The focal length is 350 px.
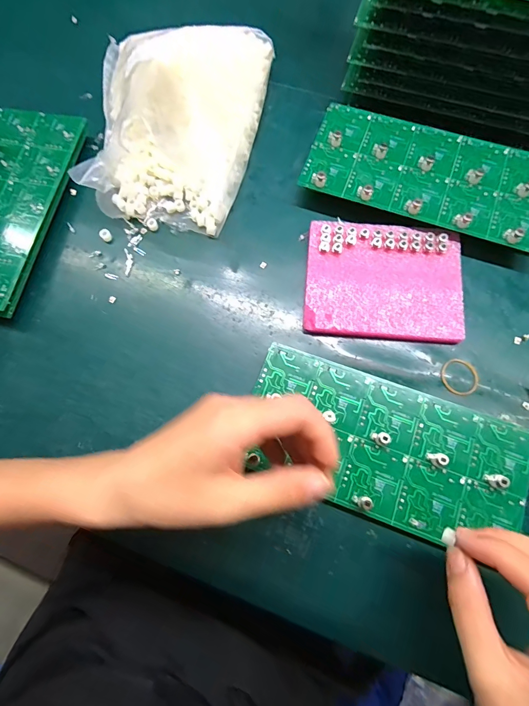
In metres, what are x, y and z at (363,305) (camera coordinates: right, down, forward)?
(0.089, -0.043, 0.319)

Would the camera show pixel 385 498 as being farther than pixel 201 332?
No

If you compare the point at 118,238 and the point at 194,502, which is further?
the point at 118,238

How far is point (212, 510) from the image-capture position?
178 mm

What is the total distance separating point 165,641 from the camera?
364mm

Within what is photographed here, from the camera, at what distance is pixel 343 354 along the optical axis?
31.6cm

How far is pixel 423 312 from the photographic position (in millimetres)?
316

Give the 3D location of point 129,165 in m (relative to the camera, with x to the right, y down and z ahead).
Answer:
(-0.136, -0.188, 0.357)

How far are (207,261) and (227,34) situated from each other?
239 mm

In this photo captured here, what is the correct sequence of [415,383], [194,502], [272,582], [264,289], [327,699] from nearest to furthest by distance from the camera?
[194,502] < [272,582] < [415,383] < [264,289] < [327,699]

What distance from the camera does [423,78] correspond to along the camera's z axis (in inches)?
13.58

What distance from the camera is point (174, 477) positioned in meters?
0.180

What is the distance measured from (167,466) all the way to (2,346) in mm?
255

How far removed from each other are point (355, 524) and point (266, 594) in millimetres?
84

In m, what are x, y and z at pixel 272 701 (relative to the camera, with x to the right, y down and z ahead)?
(0.008, 0.344, 0.350)

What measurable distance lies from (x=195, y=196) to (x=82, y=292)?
0.480 ft

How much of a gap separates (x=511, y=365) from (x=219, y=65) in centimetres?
39.8

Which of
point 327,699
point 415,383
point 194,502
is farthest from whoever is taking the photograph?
point 327,699

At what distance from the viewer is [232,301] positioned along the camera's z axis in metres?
0.336

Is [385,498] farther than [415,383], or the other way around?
[415,383]

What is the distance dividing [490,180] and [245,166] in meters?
0.239

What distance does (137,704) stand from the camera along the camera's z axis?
0.287 meters

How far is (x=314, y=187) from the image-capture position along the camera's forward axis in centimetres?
34.2
